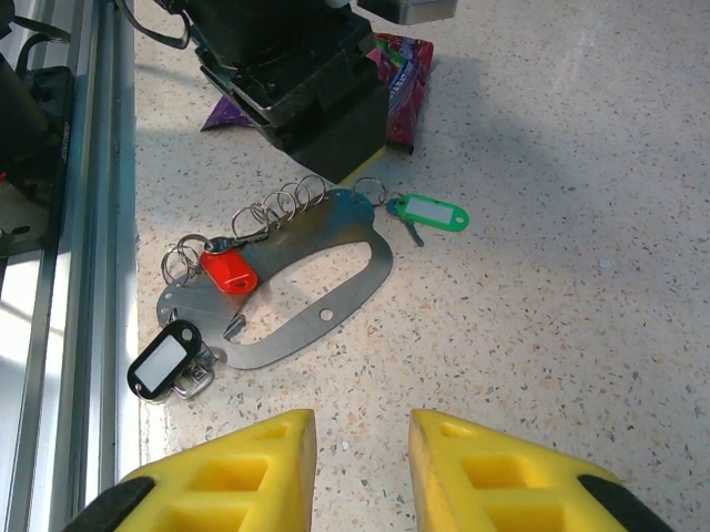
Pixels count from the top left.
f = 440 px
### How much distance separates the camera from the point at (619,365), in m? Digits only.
0.232

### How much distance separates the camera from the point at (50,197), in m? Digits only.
0.291

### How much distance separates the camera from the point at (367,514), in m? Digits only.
0.194

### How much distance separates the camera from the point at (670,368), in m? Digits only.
0.231

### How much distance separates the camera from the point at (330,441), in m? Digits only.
0.211

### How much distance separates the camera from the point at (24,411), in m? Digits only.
0.221

